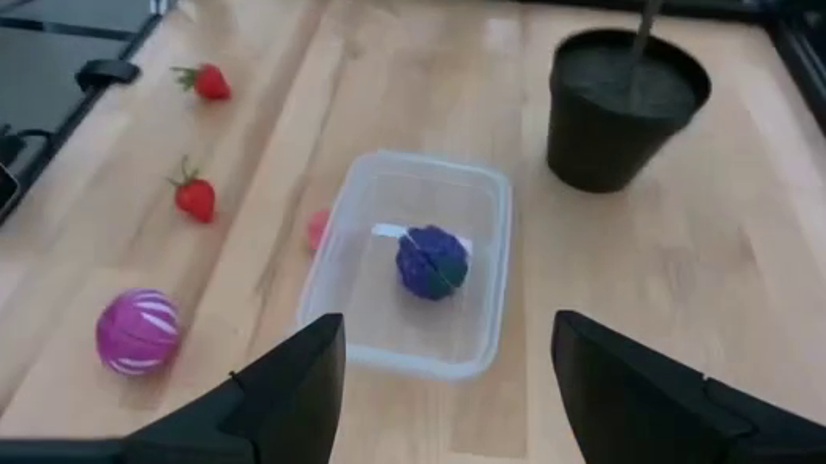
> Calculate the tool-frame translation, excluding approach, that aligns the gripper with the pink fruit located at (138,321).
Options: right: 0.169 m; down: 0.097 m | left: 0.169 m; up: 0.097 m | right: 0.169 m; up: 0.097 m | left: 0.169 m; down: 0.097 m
left: 0.169 m; down: 0.097 m
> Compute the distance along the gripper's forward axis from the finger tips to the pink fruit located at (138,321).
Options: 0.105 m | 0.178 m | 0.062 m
0.178 m
